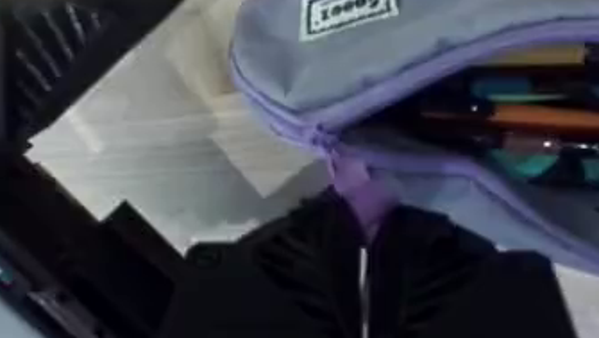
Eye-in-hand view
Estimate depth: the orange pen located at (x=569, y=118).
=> The orange pen located at (x=569, y=118) sits about 22.7 centimetres away.
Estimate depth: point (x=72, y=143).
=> Point (x=72, y=143) sits about 40.9 centimetres away.
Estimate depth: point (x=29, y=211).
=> Point (x=29, y=211) sits about 25.9 centimetres away.
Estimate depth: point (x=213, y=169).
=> Point (x=213, y=169) sits about 37.8 centimetres away.
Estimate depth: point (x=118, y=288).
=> Point (x=118, y=288) sits about 26.4 centimetres away.
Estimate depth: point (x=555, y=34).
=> Point (x=555, y=34) sits about 18.7 centimetres away.
